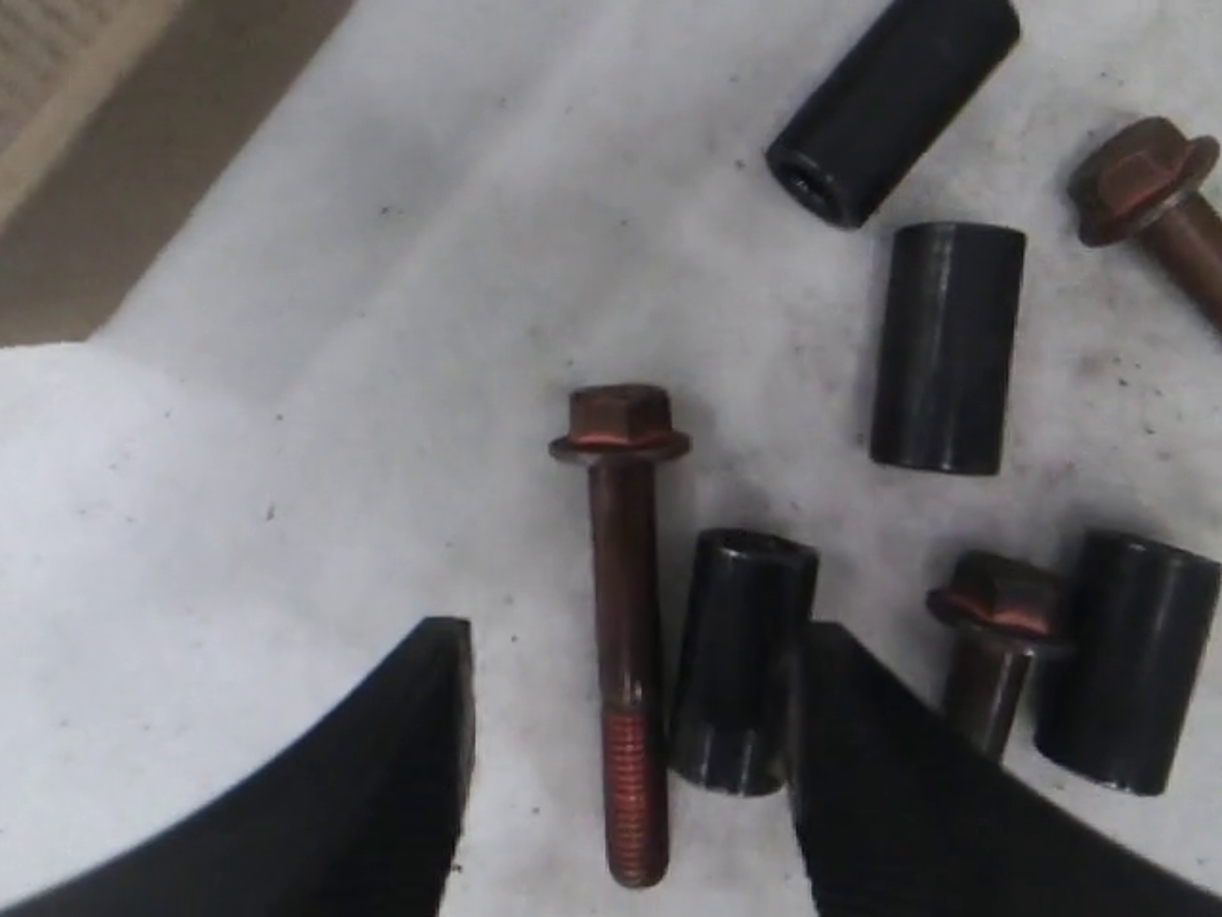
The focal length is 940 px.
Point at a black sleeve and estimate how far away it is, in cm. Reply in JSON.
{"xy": [743, 660], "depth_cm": 13.1}
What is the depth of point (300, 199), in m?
0.143
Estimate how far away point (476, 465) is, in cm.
14.5
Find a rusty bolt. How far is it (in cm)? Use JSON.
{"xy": [625, 554], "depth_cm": 13.5}
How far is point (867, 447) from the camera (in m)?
0.145
